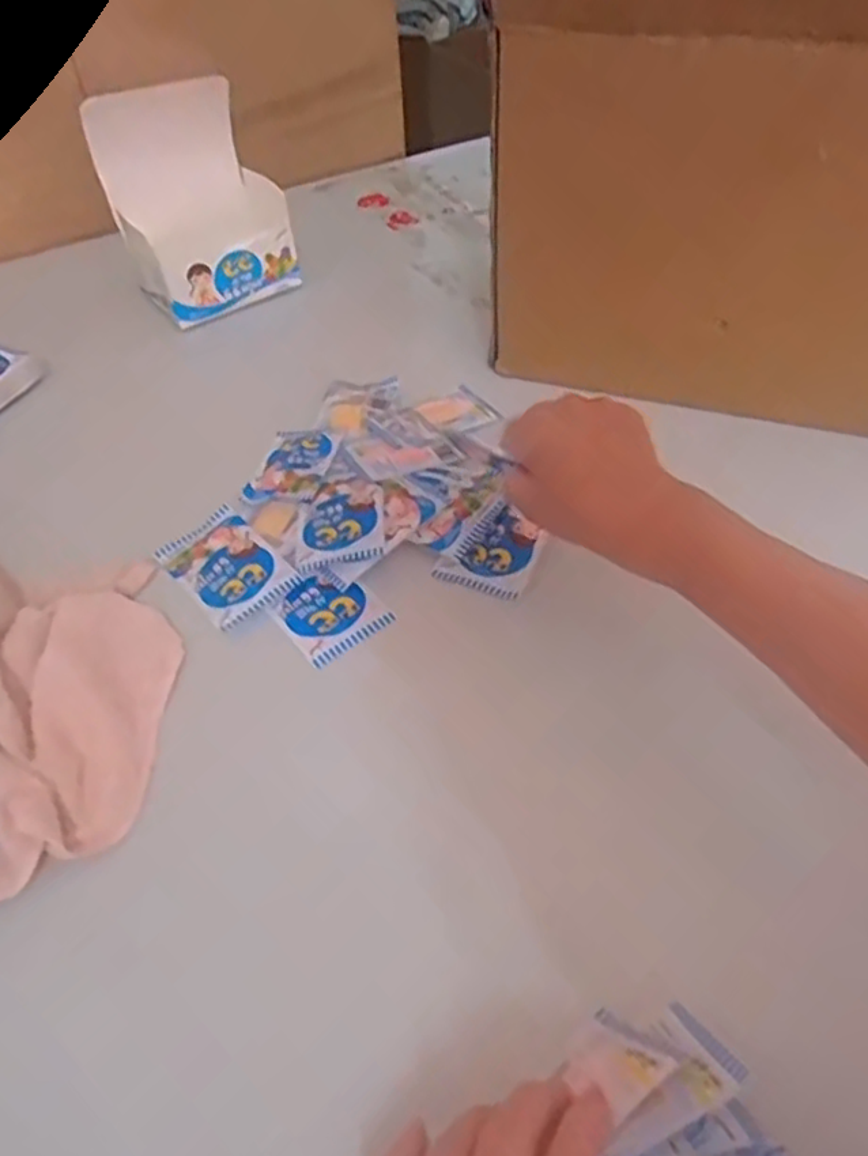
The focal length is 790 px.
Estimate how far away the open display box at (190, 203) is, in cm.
74.8
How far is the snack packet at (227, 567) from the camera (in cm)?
54.7
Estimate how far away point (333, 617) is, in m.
0.516
